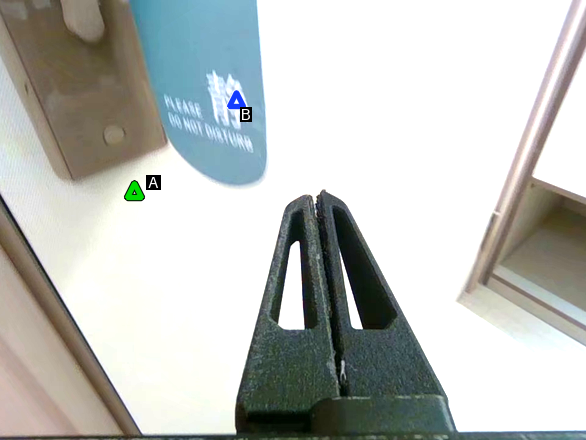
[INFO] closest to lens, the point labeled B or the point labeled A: point labeled B
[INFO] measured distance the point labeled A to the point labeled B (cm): 17.4
